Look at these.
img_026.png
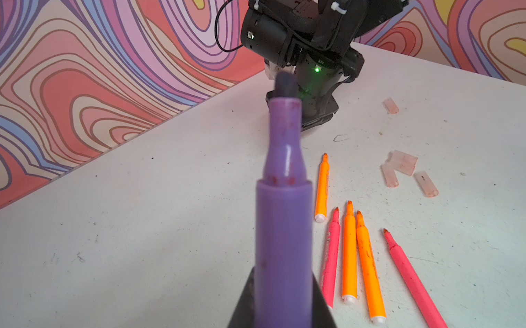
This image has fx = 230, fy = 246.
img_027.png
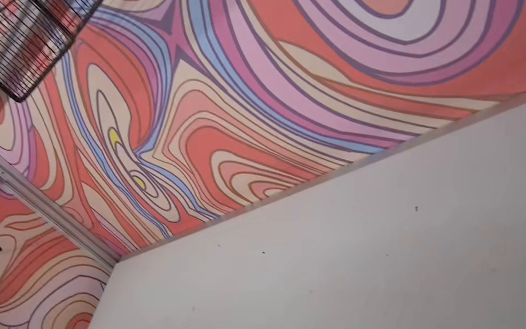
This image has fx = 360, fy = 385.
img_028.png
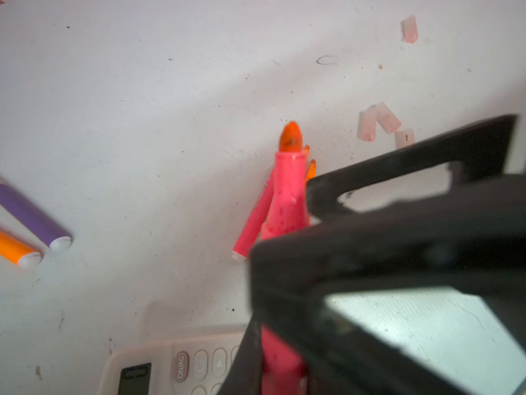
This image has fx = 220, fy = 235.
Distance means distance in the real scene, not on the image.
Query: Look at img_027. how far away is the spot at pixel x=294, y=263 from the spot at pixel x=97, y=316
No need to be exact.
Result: 48 cm
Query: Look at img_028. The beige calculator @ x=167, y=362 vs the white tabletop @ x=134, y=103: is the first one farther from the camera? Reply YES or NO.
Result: NO
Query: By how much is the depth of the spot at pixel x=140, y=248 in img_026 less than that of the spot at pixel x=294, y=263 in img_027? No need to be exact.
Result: 15 cm
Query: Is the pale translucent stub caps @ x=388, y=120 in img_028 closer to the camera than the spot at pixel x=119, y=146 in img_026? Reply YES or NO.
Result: YES
